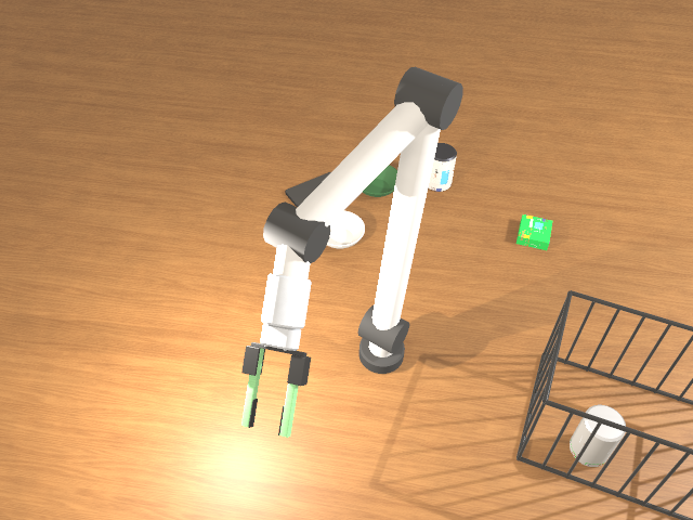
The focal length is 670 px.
* **range to the box @ (534, 232):** 1.64 m.
* **viewer distance to the bowl @ (345, 230):** 1.67 m.
* **the can @ (601, 439) depth:** 1.19 m.
